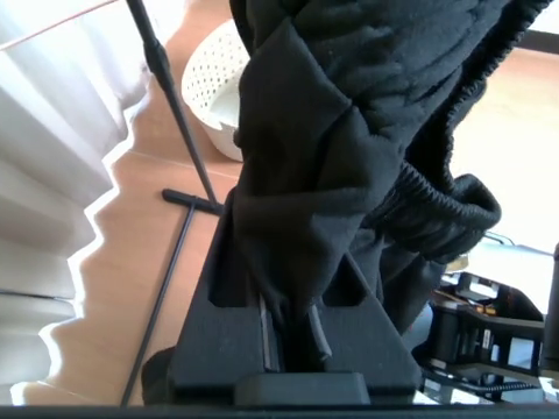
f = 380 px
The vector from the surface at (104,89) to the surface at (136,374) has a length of 93.8 centimeters.
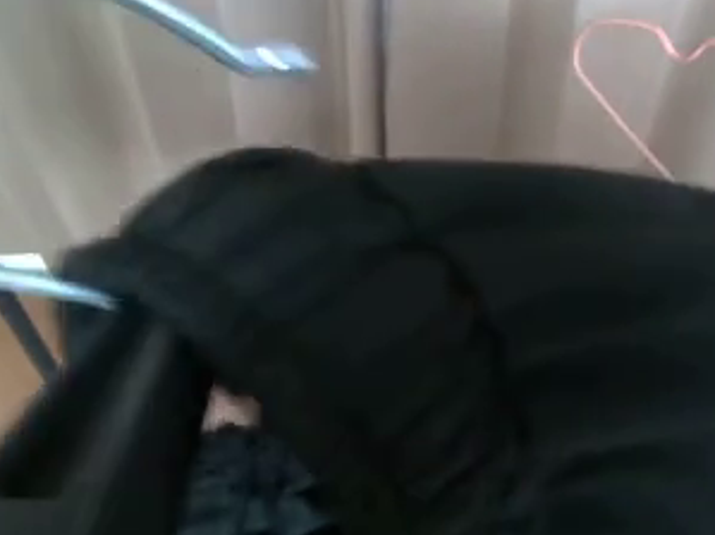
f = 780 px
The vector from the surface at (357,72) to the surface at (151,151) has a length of 39.7 centimeters.
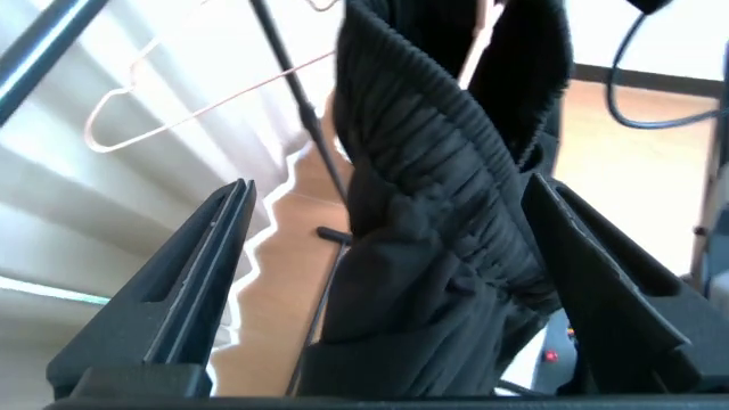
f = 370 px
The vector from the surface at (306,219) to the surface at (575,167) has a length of 107.5 centimeters.
